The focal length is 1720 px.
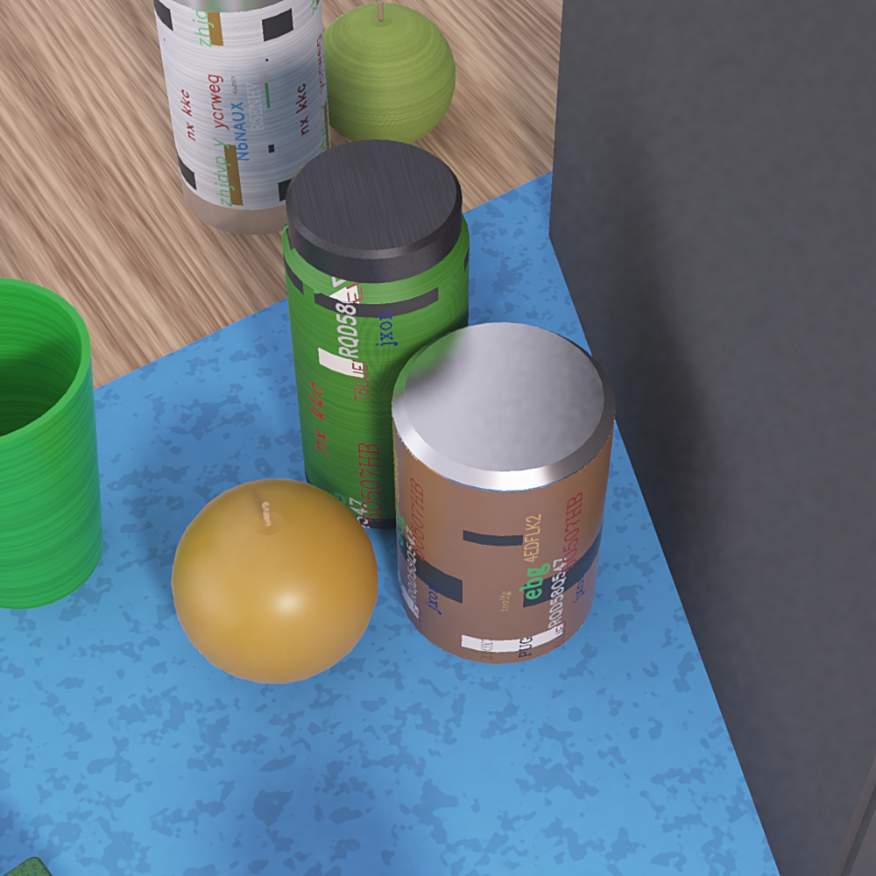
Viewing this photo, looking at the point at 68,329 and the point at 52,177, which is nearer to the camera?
the point at 68,329

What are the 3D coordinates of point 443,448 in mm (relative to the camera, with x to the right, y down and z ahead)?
(2, 4, 551)

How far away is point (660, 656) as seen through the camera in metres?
0.629

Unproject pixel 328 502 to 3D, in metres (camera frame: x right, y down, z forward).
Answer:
(-0.038, 0.022, 0.600)

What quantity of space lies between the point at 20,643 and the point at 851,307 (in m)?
0.346

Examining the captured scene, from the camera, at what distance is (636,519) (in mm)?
670

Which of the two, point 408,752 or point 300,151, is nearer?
point 408,752

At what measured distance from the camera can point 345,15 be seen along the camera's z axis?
2.586 ft

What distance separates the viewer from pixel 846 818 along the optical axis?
49.7cm

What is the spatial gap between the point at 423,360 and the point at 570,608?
108 mm

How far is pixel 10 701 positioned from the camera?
2.029 ft

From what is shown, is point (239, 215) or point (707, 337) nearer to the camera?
point (707, 337)

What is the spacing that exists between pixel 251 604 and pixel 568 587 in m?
0.111

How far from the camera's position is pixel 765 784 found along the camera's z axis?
573 millimetres

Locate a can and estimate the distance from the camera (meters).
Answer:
(500,489), 0.545 meters

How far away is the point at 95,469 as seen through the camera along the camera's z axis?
0.619 metres

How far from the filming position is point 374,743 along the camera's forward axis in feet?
1.990

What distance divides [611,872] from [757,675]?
0.272ft
